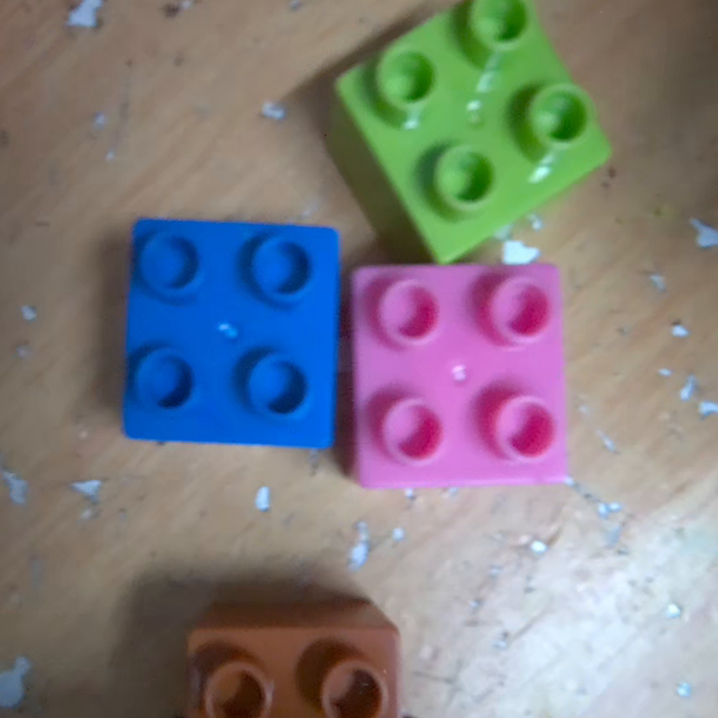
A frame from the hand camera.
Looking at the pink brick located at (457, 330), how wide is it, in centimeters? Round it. Around 3 centimeters, I'd say.
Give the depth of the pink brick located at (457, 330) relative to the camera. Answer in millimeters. Close to 83 millimeters.
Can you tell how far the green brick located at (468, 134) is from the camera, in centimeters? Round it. Looks like 8 centimeters.
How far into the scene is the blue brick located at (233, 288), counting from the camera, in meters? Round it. Roughly 0.08 meters.
